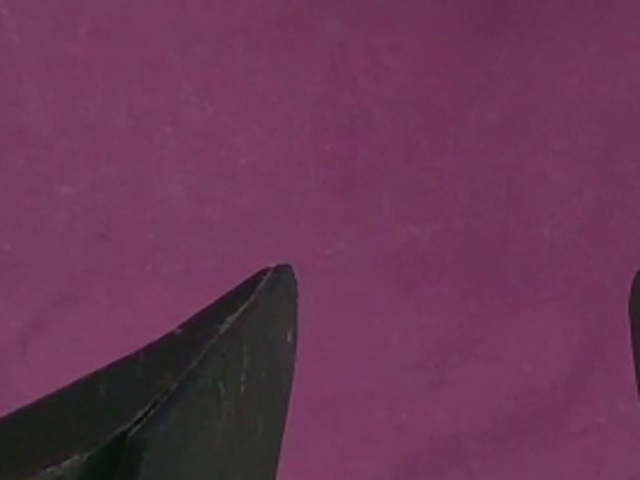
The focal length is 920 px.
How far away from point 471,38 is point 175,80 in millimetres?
87

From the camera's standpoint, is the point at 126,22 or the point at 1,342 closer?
the point at 126,22

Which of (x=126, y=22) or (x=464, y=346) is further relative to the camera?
(x=464, y=346)

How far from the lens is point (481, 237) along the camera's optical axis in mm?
267

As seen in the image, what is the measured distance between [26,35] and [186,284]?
0.294ft

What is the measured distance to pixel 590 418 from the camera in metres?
0.29

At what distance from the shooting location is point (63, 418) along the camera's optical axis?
92 millimetres

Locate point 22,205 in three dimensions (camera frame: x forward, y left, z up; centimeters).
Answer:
(30.8, 9.3, 1.2)

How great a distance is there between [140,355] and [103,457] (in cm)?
3.1

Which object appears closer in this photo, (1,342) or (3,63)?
(3,63)

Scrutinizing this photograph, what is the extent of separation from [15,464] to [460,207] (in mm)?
198

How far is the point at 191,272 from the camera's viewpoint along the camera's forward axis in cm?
30.3

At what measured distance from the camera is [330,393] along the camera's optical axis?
1.030 ft

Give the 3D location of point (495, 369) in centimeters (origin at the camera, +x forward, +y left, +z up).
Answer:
(29.1, -5.6, -4.2)

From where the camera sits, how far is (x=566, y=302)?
270mm

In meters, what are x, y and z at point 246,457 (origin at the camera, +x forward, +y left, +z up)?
(0.122, 0.009, -0.028)

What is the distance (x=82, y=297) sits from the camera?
321mm

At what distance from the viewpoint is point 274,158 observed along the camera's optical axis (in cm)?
27.2

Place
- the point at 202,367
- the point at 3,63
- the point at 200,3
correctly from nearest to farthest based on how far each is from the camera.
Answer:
1. the point at 202,367
2. the point at 200,3
3. the point at 3,63

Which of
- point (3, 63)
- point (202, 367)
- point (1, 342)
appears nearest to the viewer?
point (202, 367)

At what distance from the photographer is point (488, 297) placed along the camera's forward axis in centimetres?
27.7

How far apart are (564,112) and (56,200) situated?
0.16m

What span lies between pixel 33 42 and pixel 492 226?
5.61 inches
